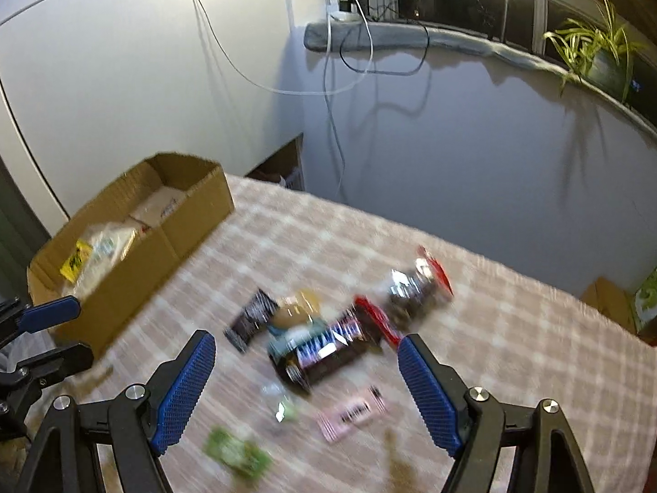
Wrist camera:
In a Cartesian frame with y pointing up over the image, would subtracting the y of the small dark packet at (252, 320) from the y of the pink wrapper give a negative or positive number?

negative

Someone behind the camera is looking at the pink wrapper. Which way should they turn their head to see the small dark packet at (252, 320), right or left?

left

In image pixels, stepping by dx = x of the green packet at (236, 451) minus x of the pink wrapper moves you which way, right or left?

left

